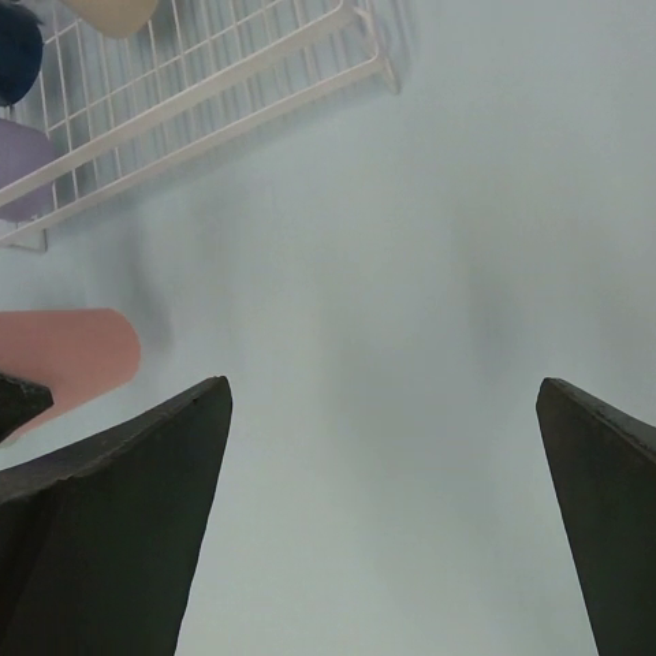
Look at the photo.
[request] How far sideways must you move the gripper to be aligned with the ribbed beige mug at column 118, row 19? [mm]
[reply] Left 215 millimeters.
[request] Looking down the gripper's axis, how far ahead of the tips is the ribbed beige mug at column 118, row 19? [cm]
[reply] Approx. 38.1 centimeters.
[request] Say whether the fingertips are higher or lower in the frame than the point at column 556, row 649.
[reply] Higher.
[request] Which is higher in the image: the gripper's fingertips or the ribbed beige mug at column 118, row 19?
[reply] The ribbed beige mug at column 118, row 19.
